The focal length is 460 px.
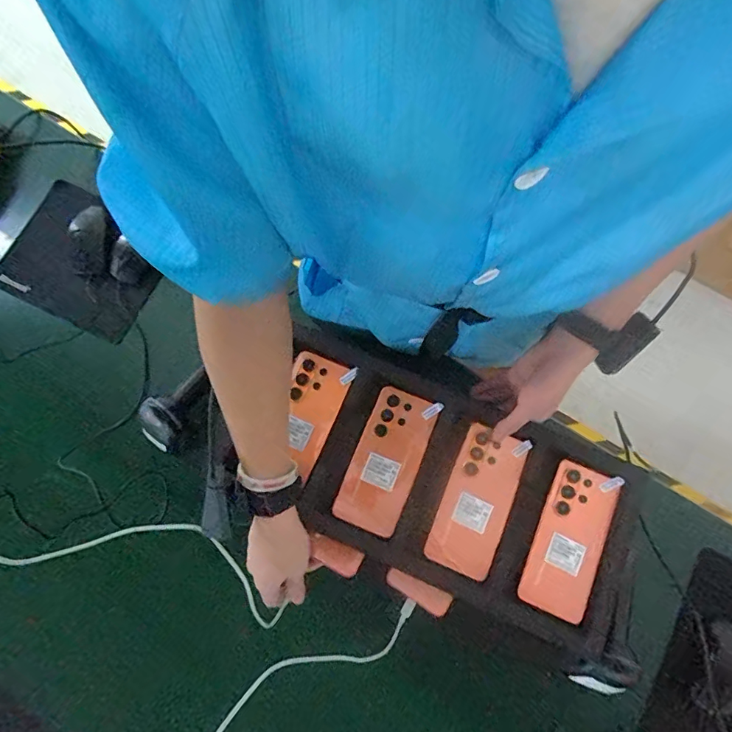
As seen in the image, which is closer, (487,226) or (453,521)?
(487,226)

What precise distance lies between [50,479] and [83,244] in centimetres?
34.3

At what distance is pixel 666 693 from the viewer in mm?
550

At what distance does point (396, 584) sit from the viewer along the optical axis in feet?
1.720

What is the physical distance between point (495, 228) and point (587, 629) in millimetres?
486

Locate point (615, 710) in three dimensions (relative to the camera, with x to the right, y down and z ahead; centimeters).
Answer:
(30.4, 42.1, 54.7)

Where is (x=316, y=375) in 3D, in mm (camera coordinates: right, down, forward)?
(-62, 13, 582)

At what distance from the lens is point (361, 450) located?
1.815 feet

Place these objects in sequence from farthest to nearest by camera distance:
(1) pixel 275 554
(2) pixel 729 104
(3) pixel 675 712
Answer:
(3) pixel 675 712 → (1) pixel 275 554 → (2) pixel 729 104

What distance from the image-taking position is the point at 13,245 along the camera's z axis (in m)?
0.718

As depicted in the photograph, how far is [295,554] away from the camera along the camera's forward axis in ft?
1.603

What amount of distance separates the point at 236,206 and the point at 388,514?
385 millimetres

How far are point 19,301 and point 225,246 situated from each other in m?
0.606

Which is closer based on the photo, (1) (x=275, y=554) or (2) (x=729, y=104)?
(2) (x=729, y=104)

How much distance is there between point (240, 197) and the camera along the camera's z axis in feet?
0.869

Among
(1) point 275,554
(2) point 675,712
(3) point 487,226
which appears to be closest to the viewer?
(3) point 487,226

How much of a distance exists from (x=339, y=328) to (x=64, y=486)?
0.390m

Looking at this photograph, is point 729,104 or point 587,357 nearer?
point 729,104

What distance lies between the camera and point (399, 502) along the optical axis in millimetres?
536

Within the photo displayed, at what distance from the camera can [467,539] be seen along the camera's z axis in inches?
20.62

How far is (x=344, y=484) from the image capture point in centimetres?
54.1

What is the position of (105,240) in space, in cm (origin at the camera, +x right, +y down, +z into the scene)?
(-38.8, -18.6, 69.8)

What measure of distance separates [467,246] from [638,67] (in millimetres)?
125
